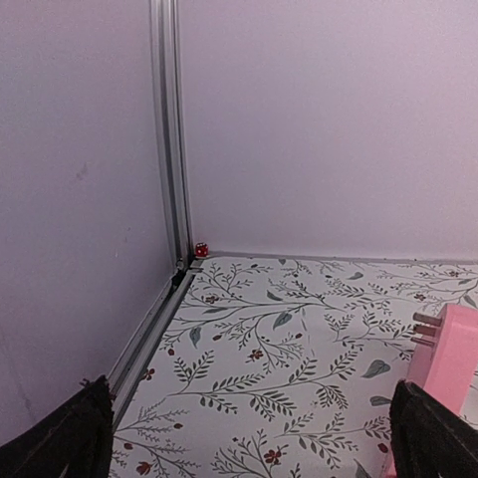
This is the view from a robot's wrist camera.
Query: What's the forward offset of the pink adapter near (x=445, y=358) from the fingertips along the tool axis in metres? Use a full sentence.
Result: The axial distance from the jaws to the pink adapter near (x=445, y=358) is 0.064m.
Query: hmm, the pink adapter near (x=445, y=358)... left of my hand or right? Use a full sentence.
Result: Relative to the end effector, the pink adapter near (x=445, y=358) falls on the right.
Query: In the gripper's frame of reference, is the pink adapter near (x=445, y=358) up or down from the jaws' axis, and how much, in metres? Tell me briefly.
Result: It's 0.058m down.
